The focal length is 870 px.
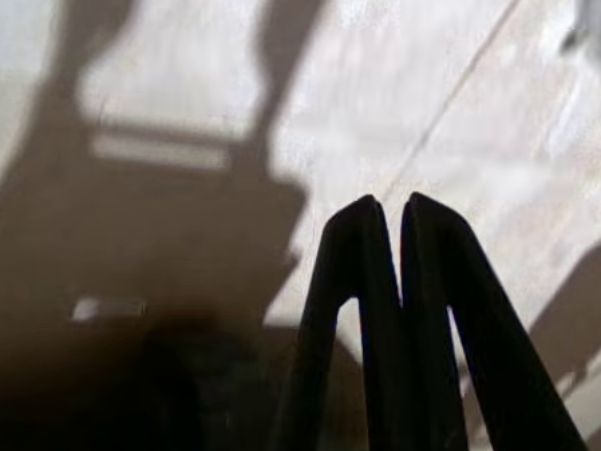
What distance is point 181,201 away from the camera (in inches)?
19.13

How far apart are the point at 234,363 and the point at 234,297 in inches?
2.22

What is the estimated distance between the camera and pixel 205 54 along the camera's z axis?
418 millimetres

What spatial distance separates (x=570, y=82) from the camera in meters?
0.51

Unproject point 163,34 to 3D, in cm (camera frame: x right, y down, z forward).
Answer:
(-6.4, -8.8, 40.4)

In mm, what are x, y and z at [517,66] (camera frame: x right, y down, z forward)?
(121, -89, 490)

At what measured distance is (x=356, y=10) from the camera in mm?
427

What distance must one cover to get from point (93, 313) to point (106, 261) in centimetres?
4.8

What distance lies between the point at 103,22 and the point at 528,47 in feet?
0.76

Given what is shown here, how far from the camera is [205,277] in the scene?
54.3cm

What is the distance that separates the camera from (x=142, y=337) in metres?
0.57

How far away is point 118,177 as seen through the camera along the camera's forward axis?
45.8 cm

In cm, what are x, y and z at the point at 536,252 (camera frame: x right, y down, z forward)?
(17.3, 2.0, 64.0)

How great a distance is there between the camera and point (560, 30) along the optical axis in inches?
18.93

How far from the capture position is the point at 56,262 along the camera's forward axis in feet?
1.61

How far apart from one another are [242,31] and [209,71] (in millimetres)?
27

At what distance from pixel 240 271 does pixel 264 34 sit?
0.18 metres
